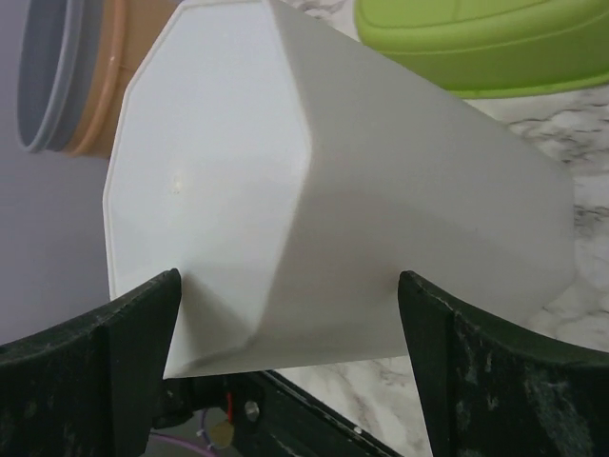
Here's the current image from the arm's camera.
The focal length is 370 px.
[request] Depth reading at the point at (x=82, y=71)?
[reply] The point at (x=82, y=71) sits about 35.9 cm away.
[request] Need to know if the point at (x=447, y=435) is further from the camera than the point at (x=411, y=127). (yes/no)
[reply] No
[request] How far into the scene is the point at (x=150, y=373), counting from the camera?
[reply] 11.2 cm.
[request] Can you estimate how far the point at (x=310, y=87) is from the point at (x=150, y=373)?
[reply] It comes to 10.0 cm.
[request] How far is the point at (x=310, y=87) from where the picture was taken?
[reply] Roughly 11.5 cm.
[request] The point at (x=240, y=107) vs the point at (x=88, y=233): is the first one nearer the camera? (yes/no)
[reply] Yes
